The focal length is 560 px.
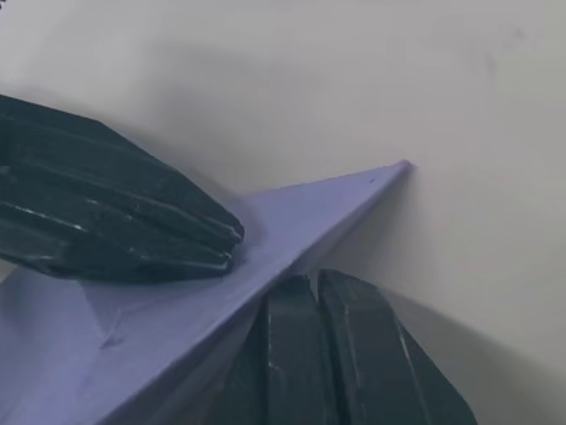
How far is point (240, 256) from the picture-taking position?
4.25 inches

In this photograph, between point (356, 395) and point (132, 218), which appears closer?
point (356, 395)

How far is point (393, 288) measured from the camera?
106 millimetres

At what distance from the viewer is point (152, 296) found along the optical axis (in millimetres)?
109

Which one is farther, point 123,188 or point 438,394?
point 123,188

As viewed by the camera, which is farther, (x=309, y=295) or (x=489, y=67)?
(x=489, y=67)

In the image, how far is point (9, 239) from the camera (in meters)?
0.106

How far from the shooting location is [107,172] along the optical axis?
0.109 meters

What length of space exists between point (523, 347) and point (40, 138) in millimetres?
101

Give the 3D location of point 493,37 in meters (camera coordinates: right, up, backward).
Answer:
(0.045, 0.037, -0.122)

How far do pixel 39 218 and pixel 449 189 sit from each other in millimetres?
79

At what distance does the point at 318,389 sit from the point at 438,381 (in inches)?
0.60

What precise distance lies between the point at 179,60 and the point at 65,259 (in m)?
0.079

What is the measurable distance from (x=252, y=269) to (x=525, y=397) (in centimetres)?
5.0

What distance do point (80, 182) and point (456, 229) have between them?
0.072 m

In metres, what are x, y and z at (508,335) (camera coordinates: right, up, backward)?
(0.038, -0.021, -0.094)

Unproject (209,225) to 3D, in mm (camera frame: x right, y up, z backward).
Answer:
(-14, -3, -106)

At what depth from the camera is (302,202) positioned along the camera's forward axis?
0.115 metres

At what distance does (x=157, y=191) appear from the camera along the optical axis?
106mm

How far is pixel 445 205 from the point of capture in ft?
0.356

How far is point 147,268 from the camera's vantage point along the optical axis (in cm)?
10.3
